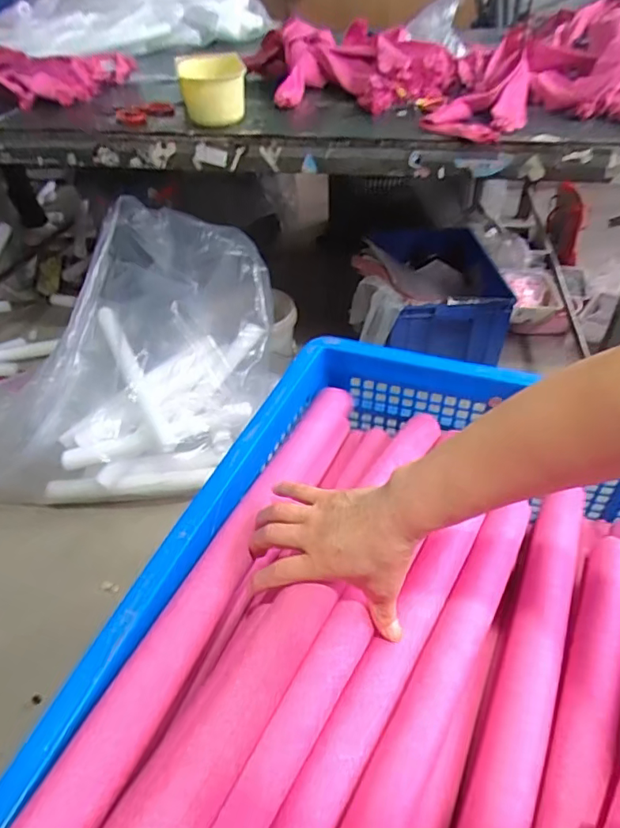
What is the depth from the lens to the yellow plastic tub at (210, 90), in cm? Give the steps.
Edges: (211, 53), (211, 128)
Physical size across the view: about 15.8 cm
Apparent size = 128 - 53 = 75 px
Focal length: about 530 px
Distance from the camera = focal length * physical size / apparent size = 530 * 15.8 / 75 = 111.7 cm
